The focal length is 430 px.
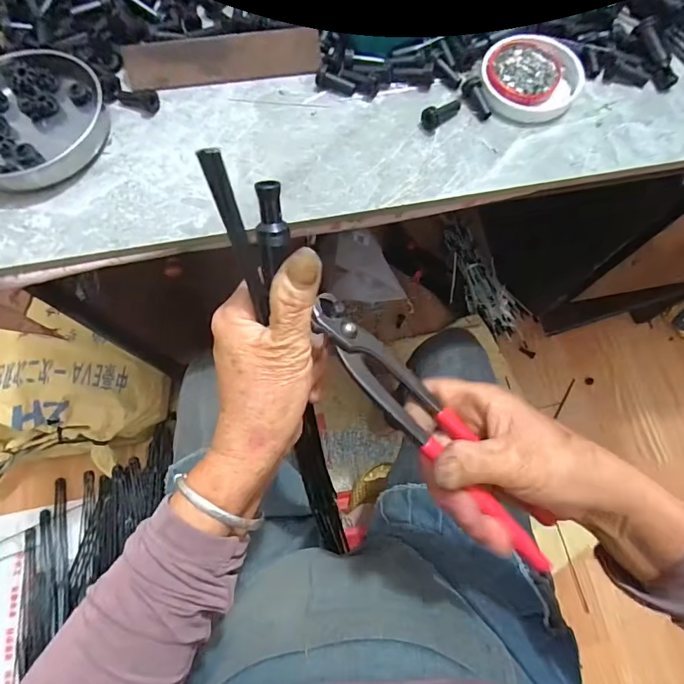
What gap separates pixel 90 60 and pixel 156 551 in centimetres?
45.2

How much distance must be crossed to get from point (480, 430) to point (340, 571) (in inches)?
7.69

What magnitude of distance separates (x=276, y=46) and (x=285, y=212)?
0.177 m

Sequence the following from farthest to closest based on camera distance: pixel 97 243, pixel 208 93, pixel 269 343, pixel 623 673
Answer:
pixel 623 673
pixel 208 93
pixel 97 243
pixel 269 343

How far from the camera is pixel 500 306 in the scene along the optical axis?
1096 mm

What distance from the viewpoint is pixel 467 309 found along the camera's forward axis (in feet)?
3.783

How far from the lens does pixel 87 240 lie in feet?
1.177

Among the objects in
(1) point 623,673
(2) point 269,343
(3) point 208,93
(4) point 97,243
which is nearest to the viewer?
(2) point 269,343

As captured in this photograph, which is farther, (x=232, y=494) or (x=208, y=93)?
(x=208, y=93)

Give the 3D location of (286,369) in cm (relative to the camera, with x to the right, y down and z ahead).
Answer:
(-3.0, 1.5, 23.0)

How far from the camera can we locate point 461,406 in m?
0.258

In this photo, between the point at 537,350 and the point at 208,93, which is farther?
the point at 537,350

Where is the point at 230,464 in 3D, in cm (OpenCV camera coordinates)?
(-6.0, 6.6, 23.1)

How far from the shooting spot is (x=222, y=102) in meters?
0.409

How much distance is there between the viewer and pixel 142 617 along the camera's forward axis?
219 millimetres

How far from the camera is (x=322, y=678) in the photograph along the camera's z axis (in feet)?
0.868

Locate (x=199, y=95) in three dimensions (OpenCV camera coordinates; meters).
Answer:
(-0.137, -0.239, 0.411)

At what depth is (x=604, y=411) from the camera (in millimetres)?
1108

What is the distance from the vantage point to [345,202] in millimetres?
366

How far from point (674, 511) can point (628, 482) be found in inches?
1.08

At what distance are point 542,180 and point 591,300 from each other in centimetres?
87.2

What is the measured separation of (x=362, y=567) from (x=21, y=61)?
1.802 feet

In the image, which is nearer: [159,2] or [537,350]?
[159,2]
